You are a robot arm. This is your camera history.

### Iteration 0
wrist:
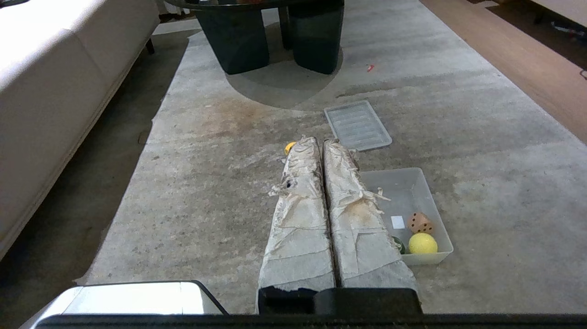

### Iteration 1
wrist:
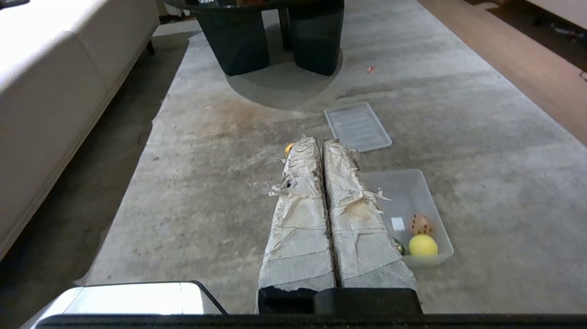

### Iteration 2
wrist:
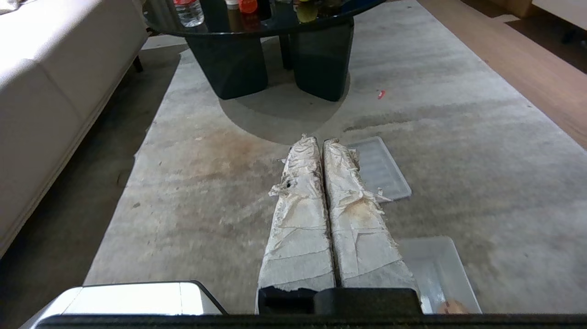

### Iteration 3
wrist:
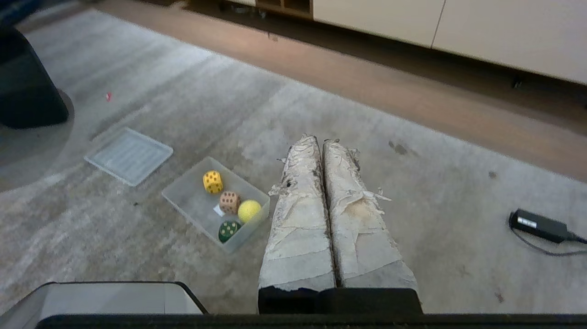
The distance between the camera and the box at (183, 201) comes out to 89.8 cm.
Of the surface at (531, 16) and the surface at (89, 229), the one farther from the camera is the surface at (531, 16).
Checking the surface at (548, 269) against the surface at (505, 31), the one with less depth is the surface at (548, 269).
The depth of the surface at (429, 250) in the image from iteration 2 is 71.6 cm.
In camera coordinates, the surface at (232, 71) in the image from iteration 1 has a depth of 149.8 cm.
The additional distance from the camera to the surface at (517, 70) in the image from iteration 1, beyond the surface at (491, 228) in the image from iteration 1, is 51.2 cm.
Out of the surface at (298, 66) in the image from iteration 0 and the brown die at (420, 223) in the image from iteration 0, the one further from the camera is the surface at (298, 66) in the image from iteration 0.
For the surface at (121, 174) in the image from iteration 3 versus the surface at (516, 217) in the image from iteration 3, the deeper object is the surface at (121, 174) in the image from iteration 3.
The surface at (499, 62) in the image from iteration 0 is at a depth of 133.7 cm.
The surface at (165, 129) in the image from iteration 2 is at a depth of 125.6 cm.
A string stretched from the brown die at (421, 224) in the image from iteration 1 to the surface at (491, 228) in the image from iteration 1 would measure 20.8 cm.
